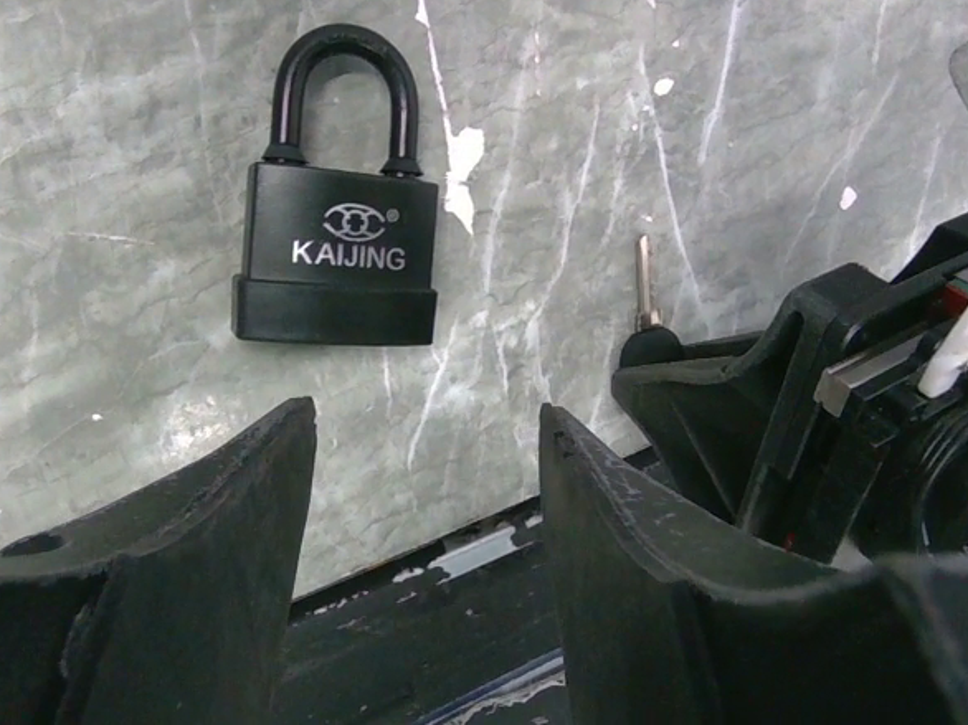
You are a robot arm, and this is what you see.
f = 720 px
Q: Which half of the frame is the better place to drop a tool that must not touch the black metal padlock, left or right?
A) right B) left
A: A
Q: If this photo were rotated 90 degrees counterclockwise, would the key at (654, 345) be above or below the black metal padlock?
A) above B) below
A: A
